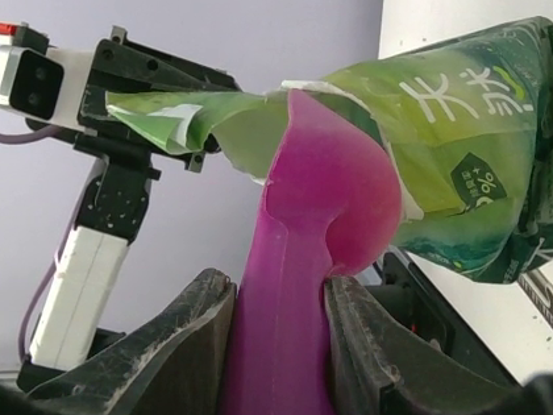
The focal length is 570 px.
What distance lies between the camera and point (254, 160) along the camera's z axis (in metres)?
0.243

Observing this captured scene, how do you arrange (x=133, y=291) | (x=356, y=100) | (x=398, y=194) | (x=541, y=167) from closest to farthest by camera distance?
(x=398, y=194) → (x=356, y=100) → (x=541, y=167) → (x=133, y=291)

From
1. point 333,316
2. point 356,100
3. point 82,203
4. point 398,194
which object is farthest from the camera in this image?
point 82,203

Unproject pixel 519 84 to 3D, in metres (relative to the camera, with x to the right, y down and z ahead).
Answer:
(0.121, -0.061, 0.278)

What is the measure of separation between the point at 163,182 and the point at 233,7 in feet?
0.910

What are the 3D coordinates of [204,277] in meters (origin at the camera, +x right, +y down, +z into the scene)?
(-0.016, 0.015, 0.127)

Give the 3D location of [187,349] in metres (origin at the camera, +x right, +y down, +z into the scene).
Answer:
(-0.013, 0.021, 0.084)

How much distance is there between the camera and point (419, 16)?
0.649 metres

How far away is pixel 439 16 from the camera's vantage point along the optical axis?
1.948ft

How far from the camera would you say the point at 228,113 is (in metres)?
0.243

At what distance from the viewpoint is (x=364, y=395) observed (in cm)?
6.5

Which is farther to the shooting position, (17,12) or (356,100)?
(17,12)

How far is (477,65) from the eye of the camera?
0.281 meters

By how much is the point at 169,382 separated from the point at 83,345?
1.861ft

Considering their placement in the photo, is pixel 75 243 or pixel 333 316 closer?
pixel 333 316

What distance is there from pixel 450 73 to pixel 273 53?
0.588 metres

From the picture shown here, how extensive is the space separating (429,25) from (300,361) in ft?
1.924

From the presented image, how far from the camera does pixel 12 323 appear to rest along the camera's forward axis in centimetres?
92.0

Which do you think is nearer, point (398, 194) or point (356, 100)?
point (398, 194)

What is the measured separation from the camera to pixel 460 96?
0.259 meters

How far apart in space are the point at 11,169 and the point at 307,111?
75.7 centimetres

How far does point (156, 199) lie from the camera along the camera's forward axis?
87.9 centimetres

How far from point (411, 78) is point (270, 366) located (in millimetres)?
192
